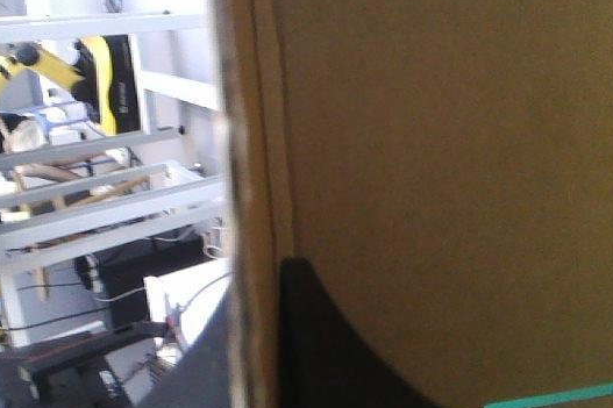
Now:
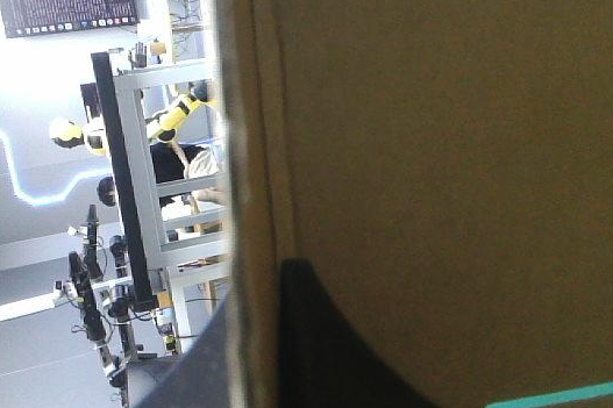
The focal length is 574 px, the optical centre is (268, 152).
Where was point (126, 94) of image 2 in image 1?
out of view
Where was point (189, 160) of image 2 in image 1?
[9, 132]
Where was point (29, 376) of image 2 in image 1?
out of view
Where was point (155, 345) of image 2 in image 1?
out of view
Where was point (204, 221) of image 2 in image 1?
[32, 200]
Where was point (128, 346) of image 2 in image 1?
out of view
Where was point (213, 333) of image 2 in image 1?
on the gripper
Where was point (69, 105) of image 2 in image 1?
out of view
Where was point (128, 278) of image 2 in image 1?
out of view
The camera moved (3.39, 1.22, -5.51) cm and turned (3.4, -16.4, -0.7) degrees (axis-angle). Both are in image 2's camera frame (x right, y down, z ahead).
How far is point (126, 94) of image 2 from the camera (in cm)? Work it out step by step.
In image 1: out of view, so can't triangulate
Depth ≈ 181.1 cm
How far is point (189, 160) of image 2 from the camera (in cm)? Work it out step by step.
In image 1: (9, 132)
Lens distortion: small
Without the rotation = (9, 132) rotated by (-3.4, 16.4, 0.7) degrees = (189, 165)
Shift in y = 165 − 160 = 5 px, too small to triangulate
Depth ≈ 409.7 cm
